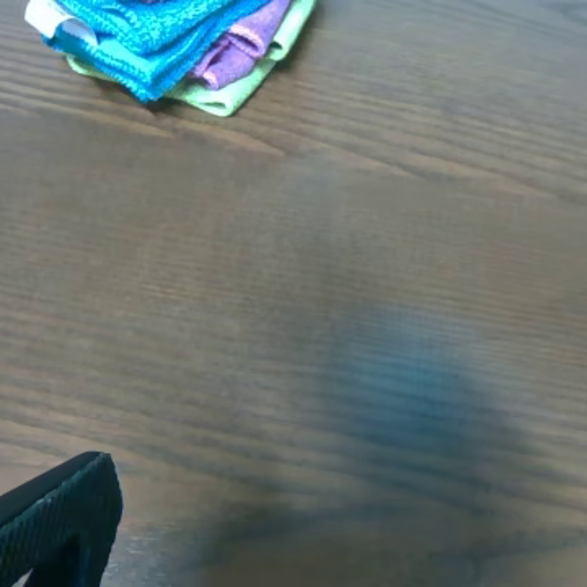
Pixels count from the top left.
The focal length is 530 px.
**Someone wants to drag the blue cloth at column 149, row 70 to the purple cloth at column 240, row 48. Do they drag it right or left in the picture?
1: right
2: left**
1

**Moving the gripper 20 inches ahead, are its fingertips left short of the purple cloth at column 240, row 48?
1: No
2: Yes**
1

**Are my jaws positioned on the right of the green cloth at column 220, row 100?
1: Yes
2: No**
1

**If the camera-carrying gripper advances 4 inches, do the fingertips stop short of the point even with the blue cloth at column 149, row 70?
1: Yes
2: No**
1

**Is a 5 inches forward movement of the gripper going to overshoot the green cloth at column 220, row 100 with the fingertips?
1: Yes
2: No**
2

